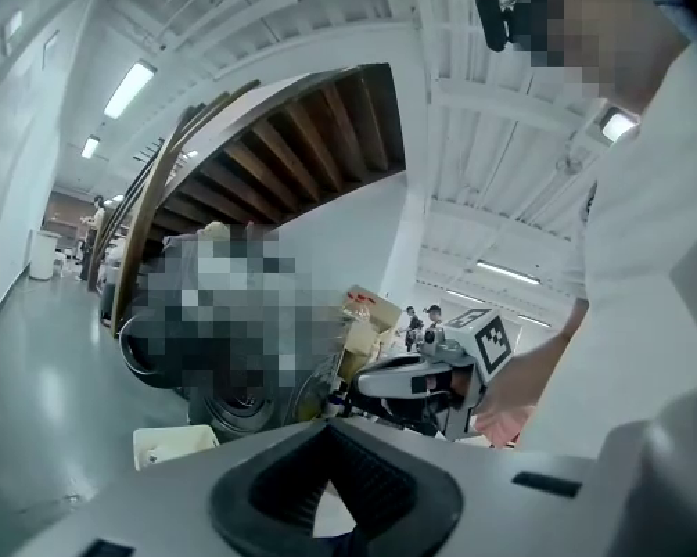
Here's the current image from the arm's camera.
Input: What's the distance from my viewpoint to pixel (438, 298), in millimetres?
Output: Approximately 5860 mm.
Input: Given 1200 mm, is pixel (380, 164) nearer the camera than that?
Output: Nope
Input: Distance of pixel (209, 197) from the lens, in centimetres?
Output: 176.4 cm from the camera.
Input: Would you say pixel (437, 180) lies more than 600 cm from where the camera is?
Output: Nope
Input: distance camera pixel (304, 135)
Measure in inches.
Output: That's 60.2 in.
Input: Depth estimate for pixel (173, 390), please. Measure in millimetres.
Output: It's roughly 1022 mm from the lens.
